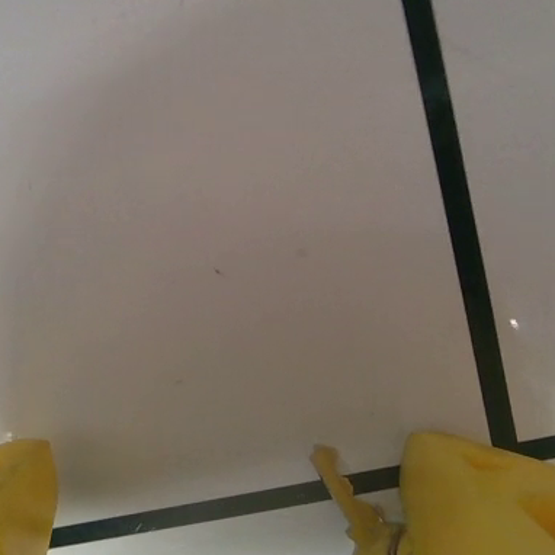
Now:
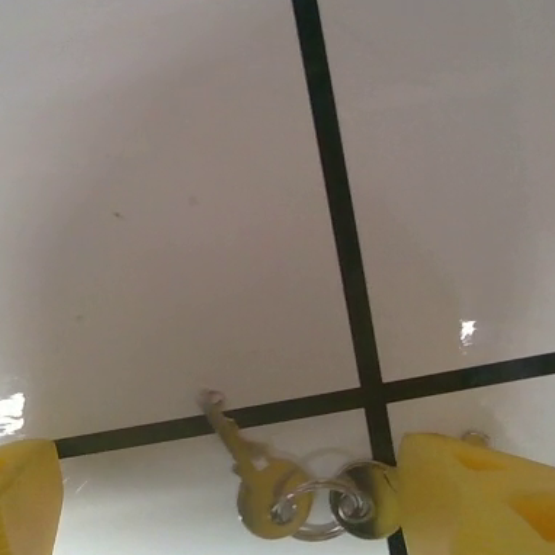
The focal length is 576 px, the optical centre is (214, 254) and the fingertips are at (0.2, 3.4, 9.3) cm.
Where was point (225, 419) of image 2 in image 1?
[340, 478]
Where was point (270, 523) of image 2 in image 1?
out of view
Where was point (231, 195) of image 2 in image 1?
[343, 244]
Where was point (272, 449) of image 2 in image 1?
[392, 513]
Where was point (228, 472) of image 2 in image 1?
[343, 538]
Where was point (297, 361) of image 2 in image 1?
[420, 418]
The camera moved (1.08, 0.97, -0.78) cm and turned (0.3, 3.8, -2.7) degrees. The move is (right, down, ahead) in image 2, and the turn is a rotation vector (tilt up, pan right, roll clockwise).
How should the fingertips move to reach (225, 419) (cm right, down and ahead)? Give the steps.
Match in image 1: (340, 478)
Lens distortion: small
Corrected for the turn = (340, 478) rotated by (-0.3, -3.8, 2.7) degrees = (290, 484)
Disparity in x = 290 - 225 = 65 px
Pixels from centre = 290 - 214 = 76 px
Depth = (focal length * move right - pixels from centre * move ahead) / disparity = (576 * 1.08 - 76 * (-0.78)) / 65 = (622.08 - (-59.28)) / 65 = 681.36 / 65 = 10.5 cm
Right of the camera = (x - centre x) * depth / focal length = (225 - 214) * 10.5 / 576 = 0.2 cm
Down from the camera = (y - centre y) * depth / focal length = (419 - 254) * 10.5 / 576 = 3.0 cm
From the fingertips = (right, down, depth) - fingertips = (0.2, 3.0, 10.5) - (0.2, 3.4, 9.3) = (0.0, -0.4, 1.2) cm
Would closing now pinch that exact spot? maybe
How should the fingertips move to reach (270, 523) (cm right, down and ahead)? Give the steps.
Match in image 1: out of view, so can't triangulate
Depth: about 10.6 cm
Right of the camera = (x - centre x) * depth / focal length = (270 - 214) * 10.6 / 576 = 1.0 cm
Down from the camera = (y - centre y) * depth / focal length = (523 - 254) * 10.6 / 576 = 5.0 cm
From the fingertips = (right, down, depth) - fingertips = (1.0, 5.0, 10.6) - (0.2, 3.4, 9.3) = (0.8, 1.6, 1.3) cm
Would closing now pinch that exact spot? no
